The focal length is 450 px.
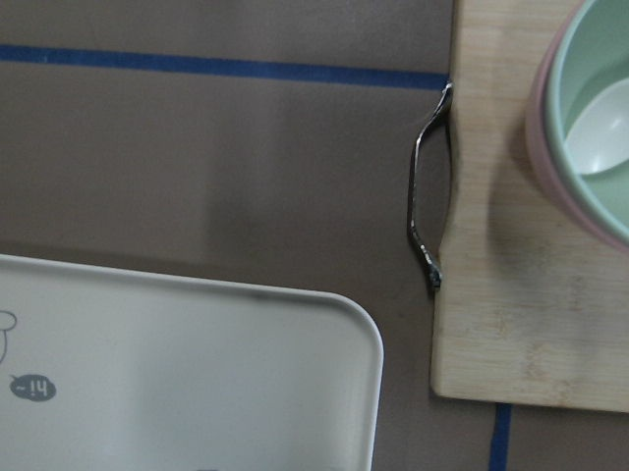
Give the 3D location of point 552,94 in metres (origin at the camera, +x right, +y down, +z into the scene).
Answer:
(0.094, -0.055, 0.179)

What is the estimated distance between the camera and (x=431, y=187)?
263mm

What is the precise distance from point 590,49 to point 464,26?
0.228 feet

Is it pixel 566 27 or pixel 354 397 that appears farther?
pixel 354 397

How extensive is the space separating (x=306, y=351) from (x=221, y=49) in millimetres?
186

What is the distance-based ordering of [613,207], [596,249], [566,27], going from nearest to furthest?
[566,27] < [613,207] < [596,249]

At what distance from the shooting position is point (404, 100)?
26.5 centimetres

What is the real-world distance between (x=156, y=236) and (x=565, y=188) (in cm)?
21.7

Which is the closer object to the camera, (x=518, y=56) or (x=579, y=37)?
(x=579, y=37)

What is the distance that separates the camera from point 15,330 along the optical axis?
0.903 feet

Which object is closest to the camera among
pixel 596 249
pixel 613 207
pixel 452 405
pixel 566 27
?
pixel 566 27

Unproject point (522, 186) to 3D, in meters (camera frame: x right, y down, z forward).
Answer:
(0.111, -0.025, 0.244)

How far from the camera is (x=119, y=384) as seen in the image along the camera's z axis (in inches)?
10.74

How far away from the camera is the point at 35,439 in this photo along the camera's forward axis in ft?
0.905

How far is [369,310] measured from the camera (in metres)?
0.268

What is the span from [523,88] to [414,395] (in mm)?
183

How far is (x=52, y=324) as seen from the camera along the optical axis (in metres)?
0.274

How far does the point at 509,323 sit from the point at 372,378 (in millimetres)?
82

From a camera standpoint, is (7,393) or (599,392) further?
(7,393)

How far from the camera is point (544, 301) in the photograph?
246mm

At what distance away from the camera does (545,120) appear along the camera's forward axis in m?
0.184

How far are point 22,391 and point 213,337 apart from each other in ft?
0.406

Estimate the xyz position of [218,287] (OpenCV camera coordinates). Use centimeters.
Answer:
(-5.7, 3.1, 26.9)
